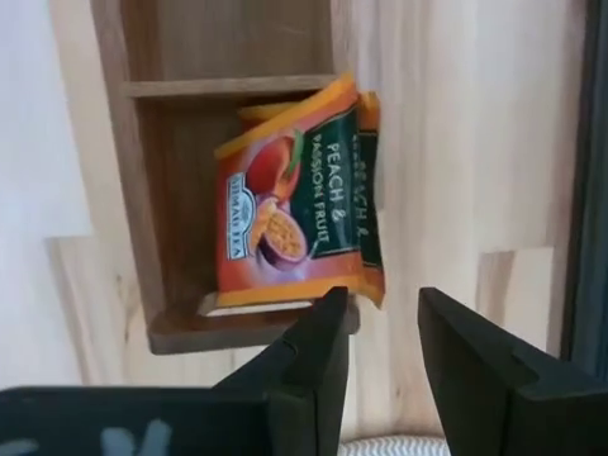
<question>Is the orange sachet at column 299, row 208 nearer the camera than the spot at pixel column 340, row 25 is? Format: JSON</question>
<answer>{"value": true}</answer>
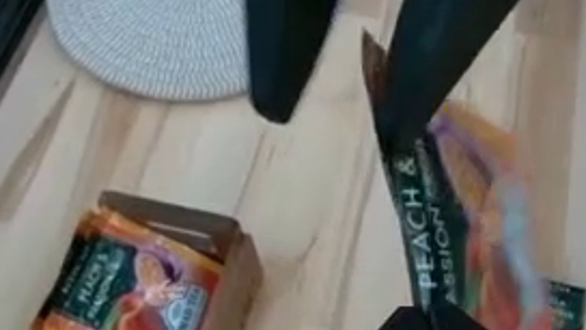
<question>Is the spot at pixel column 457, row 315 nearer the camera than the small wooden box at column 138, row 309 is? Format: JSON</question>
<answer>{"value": true}</answer>
